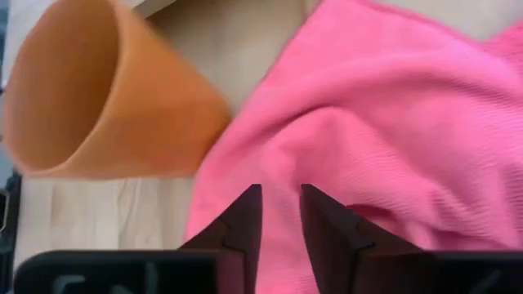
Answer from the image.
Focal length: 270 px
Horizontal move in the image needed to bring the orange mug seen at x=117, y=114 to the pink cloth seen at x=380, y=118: right.
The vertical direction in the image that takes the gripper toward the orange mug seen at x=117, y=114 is up.
